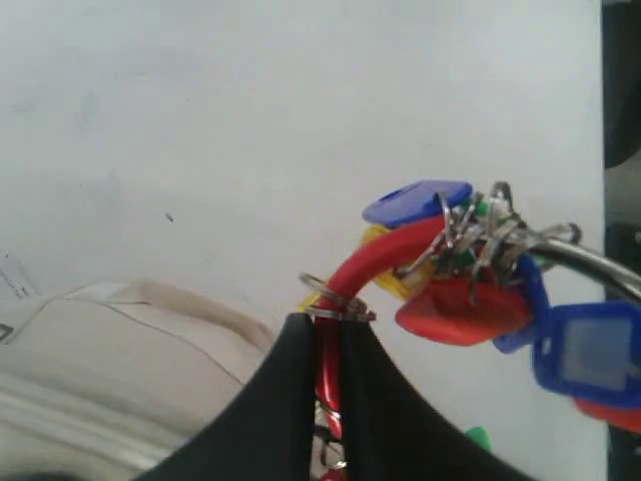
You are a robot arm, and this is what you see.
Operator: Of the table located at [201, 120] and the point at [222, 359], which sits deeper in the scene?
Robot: table located at [201, 120]
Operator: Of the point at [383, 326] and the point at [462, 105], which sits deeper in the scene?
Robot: point at [462, 105]
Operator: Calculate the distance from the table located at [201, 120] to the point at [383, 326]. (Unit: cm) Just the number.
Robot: 20.9
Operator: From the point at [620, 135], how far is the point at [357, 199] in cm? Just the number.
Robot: 22.3
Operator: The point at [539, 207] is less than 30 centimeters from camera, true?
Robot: no
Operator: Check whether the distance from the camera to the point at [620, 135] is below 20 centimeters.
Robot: no
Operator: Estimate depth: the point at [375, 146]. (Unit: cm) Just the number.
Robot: 38.6
